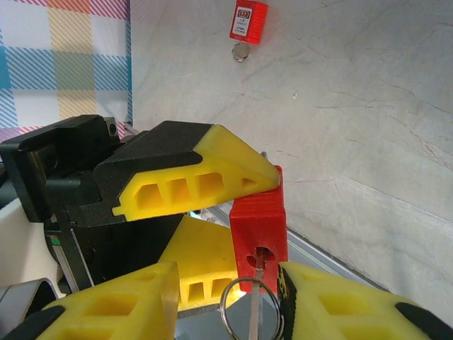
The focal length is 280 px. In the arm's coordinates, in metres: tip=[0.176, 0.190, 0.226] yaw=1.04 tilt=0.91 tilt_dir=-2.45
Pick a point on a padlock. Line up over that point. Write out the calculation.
Padlock: at (260, 229)
Spot straight below the gripper: (263, 259)
Gap right in the image ≈ 0.000 m
Gap up in the image ≈ 0.012 m
Image right, in the arm's axes = (cos(yaw), sin(yaw)) = (cos(1.04), sin(1.04)) = (0.506, 0.862)
Image up, in the arm's axes = (-sin(yaw), cos(yaw)) = (-0.862, 0.506)
Move = gap right × image right + gap up × image up = 0.000 × (0.506, 0.862) + 0.012 × (-0.862, 0.506) = (-0.010, 0.006) m
Target = tip + move = (0.176, 0.190) + (-0.010, 0.006) = (0.166, 0.196) m
Distance to move = √((-0.010)² + 0.006²) = 0.012 m
Lined up to begin with (within 0.02 m)? 0.012 < 0.02, so yes
